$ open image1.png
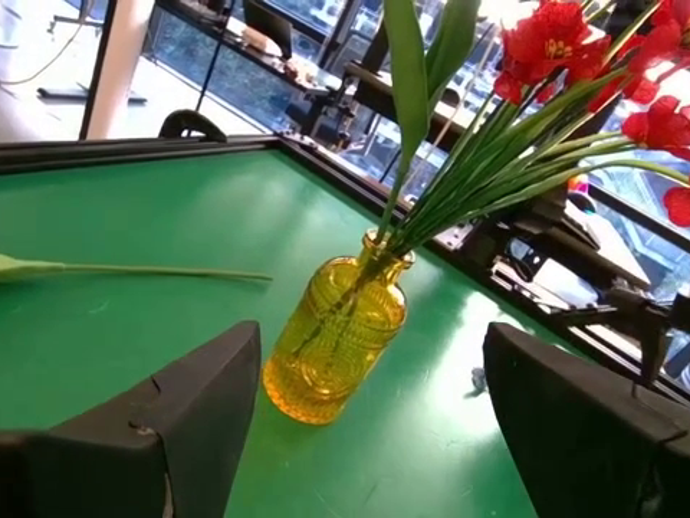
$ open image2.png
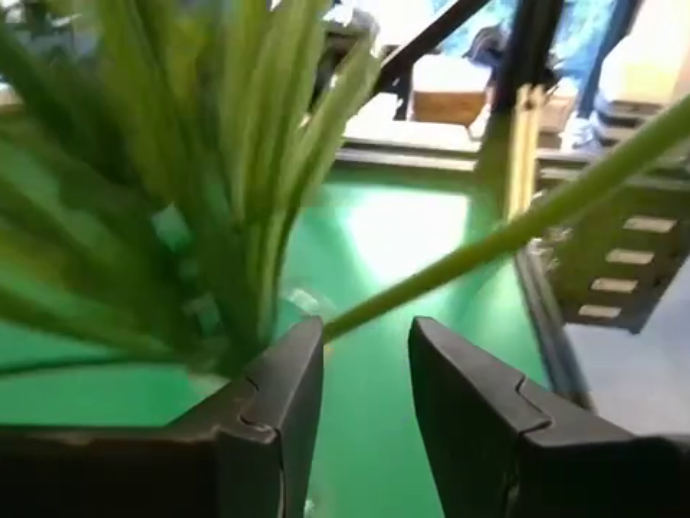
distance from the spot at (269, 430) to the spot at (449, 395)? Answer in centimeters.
3.5 centimetres
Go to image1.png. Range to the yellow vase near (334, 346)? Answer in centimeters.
28.8 centimetres
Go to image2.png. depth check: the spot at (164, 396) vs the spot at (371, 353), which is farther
the spot at (371, 353)
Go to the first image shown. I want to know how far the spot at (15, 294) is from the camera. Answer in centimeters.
29.2 centimetres
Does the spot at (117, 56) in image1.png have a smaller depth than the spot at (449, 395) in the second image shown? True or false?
false
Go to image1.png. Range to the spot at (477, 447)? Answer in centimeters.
39.5 centimetres
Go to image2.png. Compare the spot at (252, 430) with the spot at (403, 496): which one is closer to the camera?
the spot at (252, 430)
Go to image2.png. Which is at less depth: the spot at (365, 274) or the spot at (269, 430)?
the spot at (269, 430)
